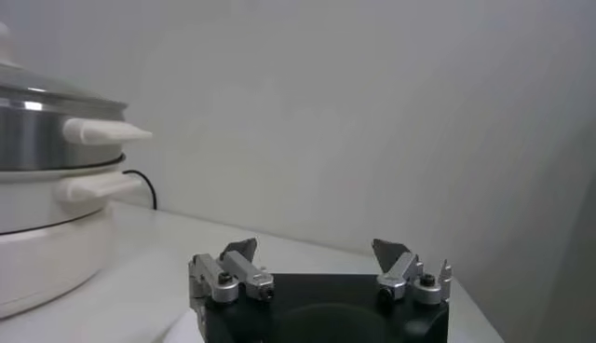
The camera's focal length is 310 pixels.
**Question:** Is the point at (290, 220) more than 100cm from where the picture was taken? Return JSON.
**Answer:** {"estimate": false}

